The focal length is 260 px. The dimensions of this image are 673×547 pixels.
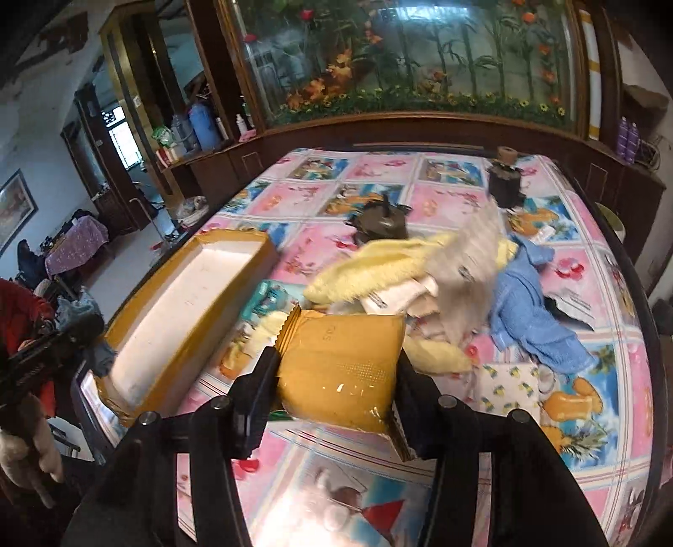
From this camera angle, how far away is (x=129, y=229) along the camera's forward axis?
9.478ft

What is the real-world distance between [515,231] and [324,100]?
1244 millimetres

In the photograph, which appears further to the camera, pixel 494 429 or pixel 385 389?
pixel 385 389

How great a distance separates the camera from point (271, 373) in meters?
0.095

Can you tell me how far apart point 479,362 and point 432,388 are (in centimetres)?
14.8

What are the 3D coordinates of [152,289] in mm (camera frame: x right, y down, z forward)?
(-287, 7, 341)

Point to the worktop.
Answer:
(622,378)

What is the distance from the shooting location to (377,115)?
3.410 ft

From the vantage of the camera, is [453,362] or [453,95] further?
[453,95]

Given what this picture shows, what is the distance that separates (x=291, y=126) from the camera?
1.239 m

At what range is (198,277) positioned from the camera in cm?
36.5

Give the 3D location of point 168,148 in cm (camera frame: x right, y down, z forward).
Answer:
(-126.4, -104.6, 148.9)

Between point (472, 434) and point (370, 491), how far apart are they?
0.451 ft

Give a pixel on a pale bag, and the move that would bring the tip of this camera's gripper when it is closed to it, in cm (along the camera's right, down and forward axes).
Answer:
(470, 252), offset (7.4, -5.5, -0.2)

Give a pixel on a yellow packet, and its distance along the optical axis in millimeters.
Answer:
[340, 370], 92 millimeters

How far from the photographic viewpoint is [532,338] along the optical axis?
0.565 feet

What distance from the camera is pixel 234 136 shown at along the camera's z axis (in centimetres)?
137.2

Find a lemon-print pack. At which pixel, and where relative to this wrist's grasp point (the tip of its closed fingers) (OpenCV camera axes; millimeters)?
(509, 378), offset (131, 34, 24)

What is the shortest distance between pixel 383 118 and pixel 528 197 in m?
0.955

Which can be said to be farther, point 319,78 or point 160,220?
point 160,220

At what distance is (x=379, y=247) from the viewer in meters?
0.212
